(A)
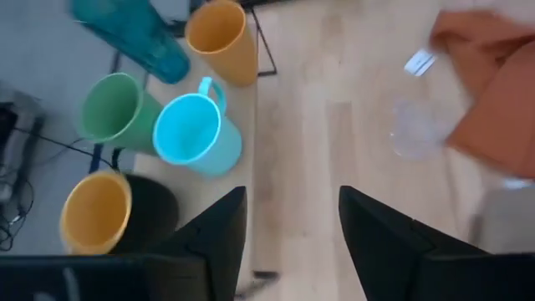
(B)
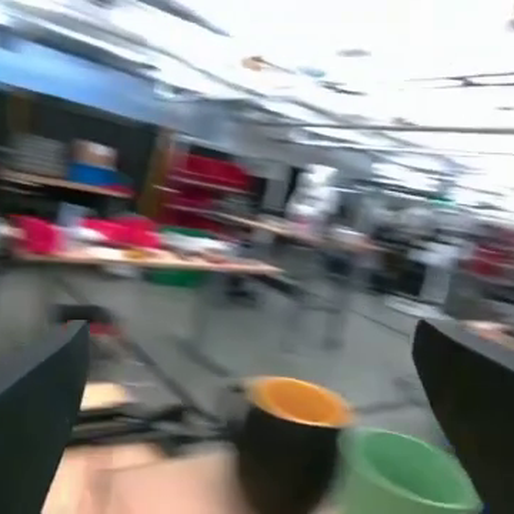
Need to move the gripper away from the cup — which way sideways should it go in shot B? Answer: left
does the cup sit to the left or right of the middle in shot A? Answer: left
